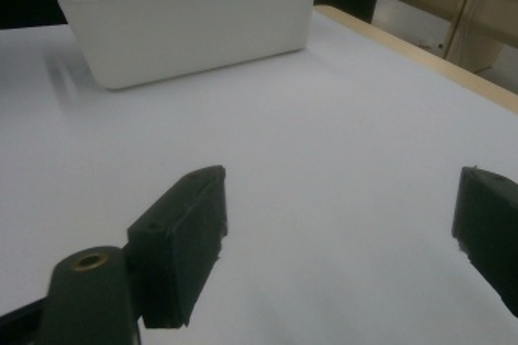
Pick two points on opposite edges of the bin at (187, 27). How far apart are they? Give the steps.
True span: about 25.4 cm
Opposite edges: (74, 35), (306, 35)
Span in pixels = 306 - 74 = 232 px
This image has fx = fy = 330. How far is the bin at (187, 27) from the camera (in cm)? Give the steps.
Distance = focal length * true span / span in pixels = 330 * 25.4 / 232 = 36.1 cm
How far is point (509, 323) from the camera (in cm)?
19.3
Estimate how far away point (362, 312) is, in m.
0.192
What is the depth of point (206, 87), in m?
0.362
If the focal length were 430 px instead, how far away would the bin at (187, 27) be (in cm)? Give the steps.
Distance = focal length * true span / span in pixels = 430 * 25.4 / 232 = 47.1 cm
